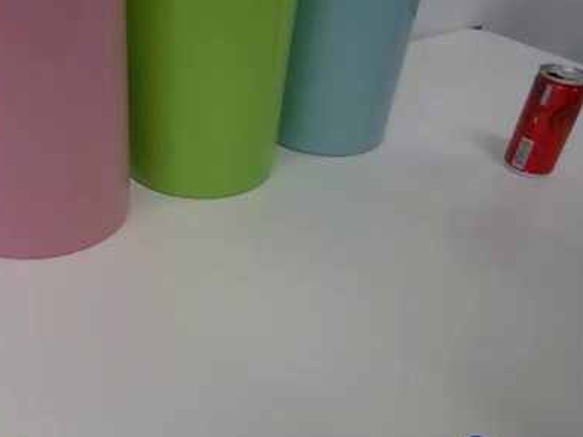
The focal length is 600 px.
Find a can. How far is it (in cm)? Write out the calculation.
Location: (553, 99)
Edges: (523, 172), (570, 66)
Span in the image = √((570 - 523)² + (172 - 66)²) = 116 px
Physical span ≈ 11.2 cm
Depth = focal length · physical span / span in the image = 600 · 11.2 / 116 = 57.9 cm
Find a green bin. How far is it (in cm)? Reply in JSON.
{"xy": [210, 5], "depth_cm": 42.0}
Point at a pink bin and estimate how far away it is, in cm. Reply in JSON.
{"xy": [11, 41], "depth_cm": 33.5}
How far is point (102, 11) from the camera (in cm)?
36.4
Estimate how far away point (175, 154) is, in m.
0.50
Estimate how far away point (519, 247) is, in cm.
53.0
